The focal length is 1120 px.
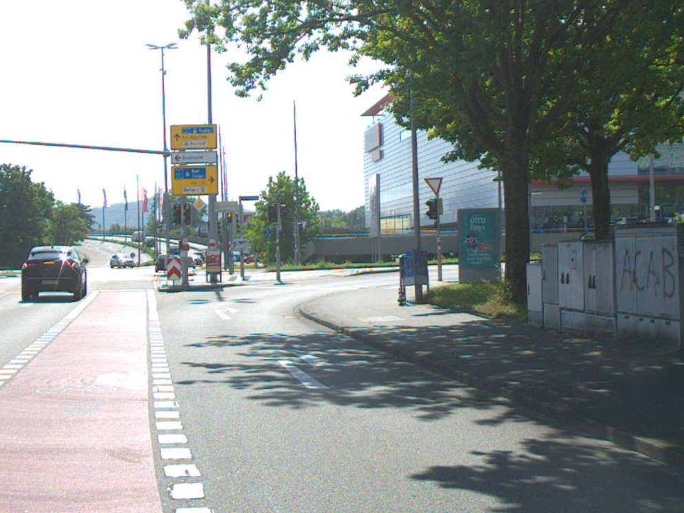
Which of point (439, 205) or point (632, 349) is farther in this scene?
point (439, 205)

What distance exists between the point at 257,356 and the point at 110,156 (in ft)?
101

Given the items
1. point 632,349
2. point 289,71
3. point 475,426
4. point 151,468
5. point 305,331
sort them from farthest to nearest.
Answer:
point 289,71, point 305,331, point 632,349, point 475,426, point 151,468

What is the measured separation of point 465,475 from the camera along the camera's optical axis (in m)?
7.95

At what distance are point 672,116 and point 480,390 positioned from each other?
2377 cm

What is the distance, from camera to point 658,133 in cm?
3518

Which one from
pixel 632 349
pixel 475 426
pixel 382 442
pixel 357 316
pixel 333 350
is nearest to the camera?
pixel 382 442

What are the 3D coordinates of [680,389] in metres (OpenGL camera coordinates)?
(3.42, -1.28, -11.42)

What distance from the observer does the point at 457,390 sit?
12555mm

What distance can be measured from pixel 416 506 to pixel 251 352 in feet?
35.3

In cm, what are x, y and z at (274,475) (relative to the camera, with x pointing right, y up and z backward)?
(-46, -142, -760)

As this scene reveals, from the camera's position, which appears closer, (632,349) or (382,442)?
(382,442)

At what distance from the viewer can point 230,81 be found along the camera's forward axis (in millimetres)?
25405

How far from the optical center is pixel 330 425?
9867 millimetres

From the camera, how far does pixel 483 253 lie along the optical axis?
1444 inches

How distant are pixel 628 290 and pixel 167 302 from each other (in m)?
19.6

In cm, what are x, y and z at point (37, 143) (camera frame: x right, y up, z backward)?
(-1248, 443, -4566)

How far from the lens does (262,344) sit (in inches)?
746

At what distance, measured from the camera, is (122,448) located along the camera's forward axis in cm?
872

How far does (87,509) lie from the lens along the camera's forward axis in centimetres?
669

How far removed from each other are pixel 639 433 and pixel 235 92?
18.8 m

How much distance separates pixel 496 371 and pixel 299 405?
10.7 ft

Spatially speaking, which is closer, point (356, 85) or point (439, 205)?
point (356, 85)
